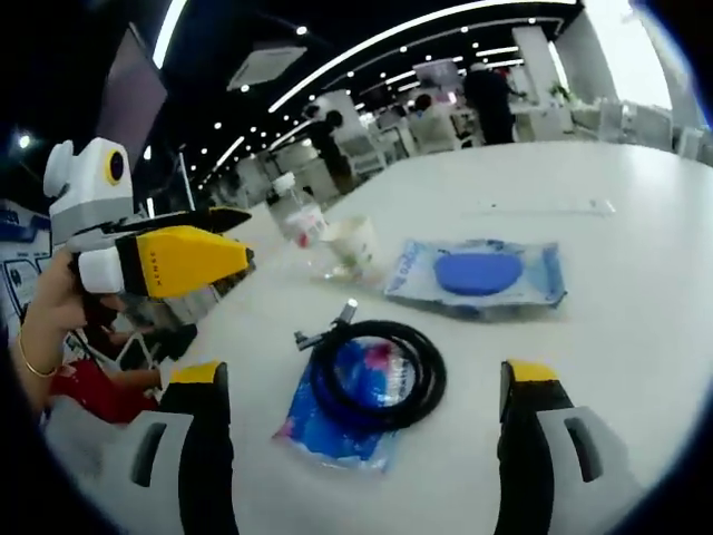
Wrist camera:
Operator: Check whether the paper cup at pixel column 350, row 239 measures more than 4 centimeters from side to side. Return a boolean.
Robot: True
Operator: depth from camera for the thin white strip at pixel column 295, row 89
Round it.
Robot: Approximately 371 centimeters.
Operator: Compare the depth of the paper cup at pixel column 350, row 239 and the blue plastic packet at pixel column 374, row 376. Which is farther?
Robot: The paper cup, it's more distant.
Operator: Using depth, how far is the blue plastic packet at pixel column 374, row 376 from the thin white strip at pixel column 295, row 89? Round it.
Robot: roughly 520 centimeters
